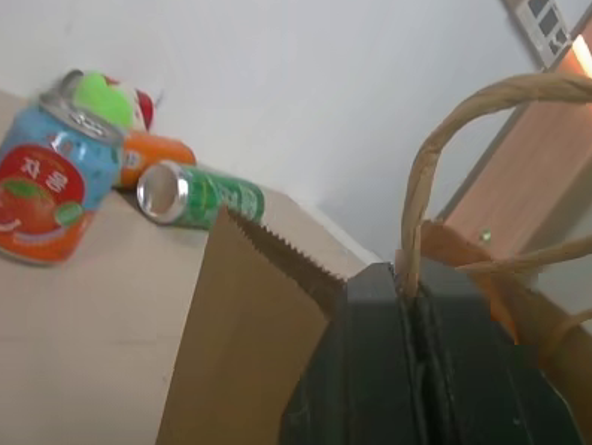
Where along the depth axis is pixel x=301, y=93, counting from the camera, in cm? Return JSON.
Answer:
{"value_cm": 90.1}
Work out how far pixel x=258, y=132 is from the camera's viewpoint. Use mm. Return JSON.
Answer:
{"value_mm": 889}
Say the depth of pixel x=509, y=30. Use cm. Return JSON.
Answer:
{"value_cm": 116.5}
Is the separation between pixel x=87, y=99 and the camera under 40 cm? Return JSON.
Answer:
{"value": false}
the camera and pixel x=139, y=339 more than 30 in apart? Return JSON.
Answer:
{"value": false}
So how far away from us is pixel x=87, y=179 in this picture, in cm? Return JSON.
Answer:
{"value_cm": 36.5}
